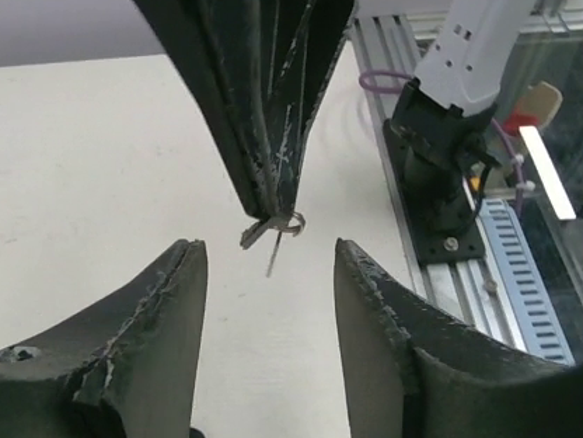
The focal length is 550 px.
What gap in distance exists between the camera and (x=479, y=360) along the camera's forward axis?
0.073 meters

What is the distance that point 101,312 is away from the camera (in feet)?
0.307

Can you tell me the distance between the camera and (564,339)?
52.3cm

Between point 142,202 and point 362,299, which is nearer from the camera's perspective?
point 362,299

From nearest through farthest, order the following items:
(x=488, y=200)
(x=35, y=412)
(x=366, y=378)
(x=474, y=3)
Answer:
(x=35, y=412), (x=366, y=378), (x=474, y=3), (x=488, y=200)

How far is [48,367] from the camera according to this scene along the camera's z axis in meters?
0.065

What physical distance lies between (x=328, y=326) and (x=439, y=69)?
0.254 m

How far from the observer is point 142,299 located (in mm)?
99

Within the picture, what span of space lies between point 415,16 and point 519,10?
15.73 inches

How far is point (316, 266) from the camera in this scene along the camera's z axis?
564mm

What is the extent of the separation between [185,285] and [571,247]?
1.837 ft

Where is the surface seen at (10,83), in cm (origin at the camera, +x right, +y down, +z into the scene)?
(-38.1, -18.3, 71.7)

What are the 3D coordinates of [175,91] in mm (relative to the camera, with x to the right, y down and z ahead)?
(-152, -166, 707)

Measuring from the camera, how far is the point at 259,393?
492mm

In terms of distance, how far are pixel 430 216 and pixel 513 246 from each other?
89 mm

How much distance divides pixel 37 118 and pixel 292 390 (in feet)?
1.536

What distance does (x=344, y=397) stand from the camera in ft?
1.610

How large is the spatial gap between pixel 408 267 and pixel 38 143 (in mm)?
460

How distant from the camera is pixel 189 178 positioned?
0.626 metres

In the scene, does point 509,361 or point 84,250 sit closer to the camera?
point 509,361

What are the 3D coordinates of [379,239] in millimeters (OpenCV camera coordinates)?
(91, 21, 581)

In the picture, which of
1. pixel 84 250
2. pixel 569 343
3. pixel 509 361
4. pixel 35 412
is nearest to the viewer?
pixel 35 412

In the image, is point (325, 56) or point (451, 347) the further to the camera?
point (325, 56)
